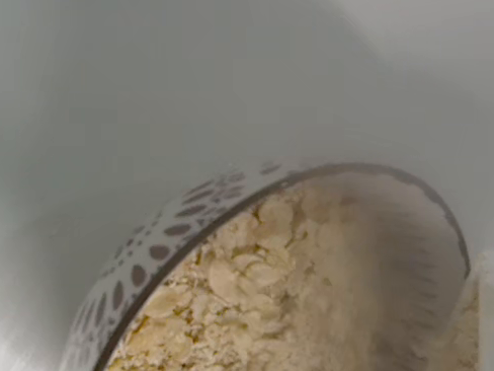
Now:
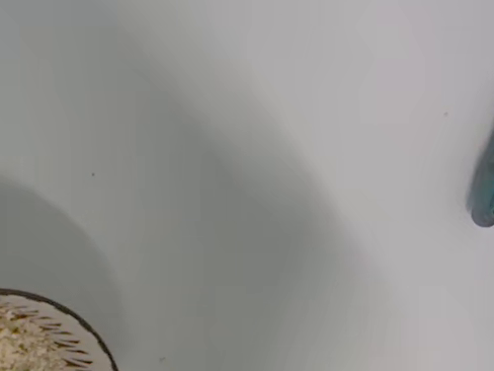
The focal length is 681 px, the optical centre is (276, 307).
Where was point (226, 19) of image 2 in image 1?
out of view
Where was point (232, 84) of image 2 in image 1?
out of view
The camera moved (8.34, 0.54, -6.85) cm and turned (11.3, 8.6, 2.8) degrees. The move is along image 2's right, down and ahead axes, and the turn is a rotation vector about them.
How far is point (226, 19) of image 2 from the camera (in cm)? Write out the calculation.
Match in image 1: out of view, so can't triangulate
Depth by eye ≈ 31.2 cm
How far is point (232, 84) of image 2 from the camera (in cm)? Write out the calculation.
Match in image 1: out of view, so can't triangulate
Depth by eye ≈ 32.5 cm
